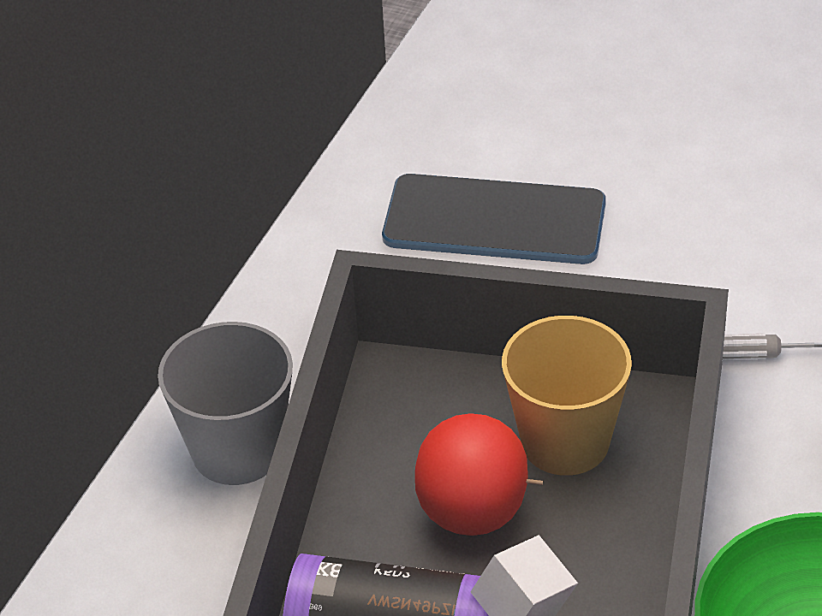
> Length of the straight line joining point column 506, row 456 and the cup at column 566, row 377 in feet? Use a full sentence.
From point column 506, row 456 to the cup at column 566, row 377 it is 0.4 feet.
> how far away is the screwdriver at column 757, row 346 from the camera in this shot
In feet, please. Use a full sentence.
The screwdriver at column 757, row 346 lies at roughly 4.7 feet from the camera.
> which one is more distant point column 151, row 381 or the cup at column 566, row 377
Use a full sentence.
Depth comparison of point column 151, row 381 and the cup at column 566, row 377: the farther is point column 151, row 381.
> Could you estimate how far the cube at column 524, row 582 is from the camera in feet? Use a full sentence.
The distance from the camera to the cube at column 524, row 582 is 3.9 feet.
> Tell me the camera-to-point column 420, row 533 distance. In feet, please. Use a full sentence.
The depth of point column 420, row 533 is 4.4 feet.
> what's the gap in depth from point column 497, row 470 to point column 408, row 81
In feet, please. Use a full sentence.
In this image, point column 408, row 81 is behind point column 497, row 470 by roughly 1.2 feet.
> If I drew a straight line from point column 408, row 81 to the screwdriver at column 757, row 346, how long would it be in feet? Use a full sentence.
The estimated distance from the screwdriver at column 757, row 346 to point column 408, row 81 is 1.3 feet.
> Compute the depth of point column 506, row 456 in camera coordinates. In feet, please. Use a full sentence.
The distance from the camera to point column 506, row 456 is 4.3 feet.
